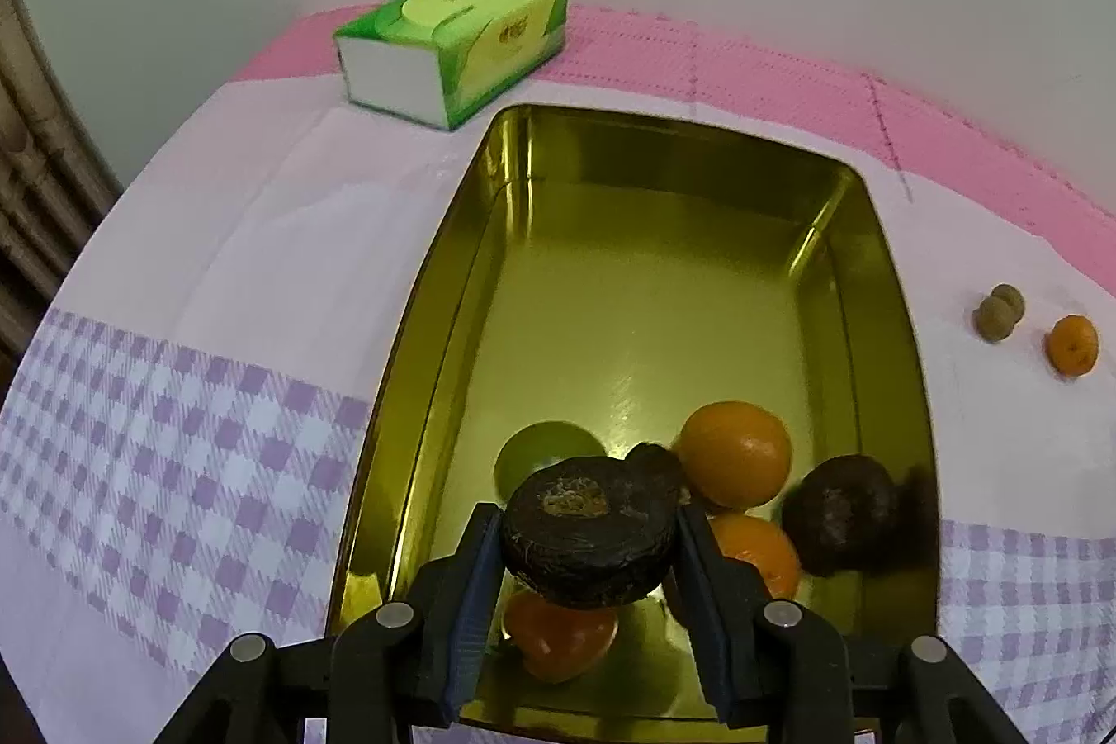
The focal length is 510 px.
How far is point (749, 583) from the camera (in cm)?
8.6
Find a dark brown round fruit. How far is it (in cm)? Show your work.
Position in the image: (590, 525)
Edge pixels: (504, 526), (673, 539)
Size in the image = √((673 - 504)² + (539 - 526)²) = 169 px
Physical size ≈ 3.6 cm
Distance = focal length · physical size / size in the image = 510 · 3.6 / 169 = 10.9 cm
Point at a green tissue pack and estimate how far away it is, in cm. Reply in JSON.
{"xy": [438, 52], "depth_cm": 22.4}
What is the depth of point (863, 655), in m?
0.068
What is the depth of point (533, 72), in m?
0.308
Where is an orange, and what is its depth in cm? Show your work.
Position in the image: (732, 447)
Edge pixels: (682, 428), (785, 480)
Size in the image = √((785 - 682)² + (480 - 428)²) = 115 px
Physical size ≈ 3.9 cm
Distance = focal length · physical size / size in the image = 510 · 3.9 / 115 = 17.3 cm
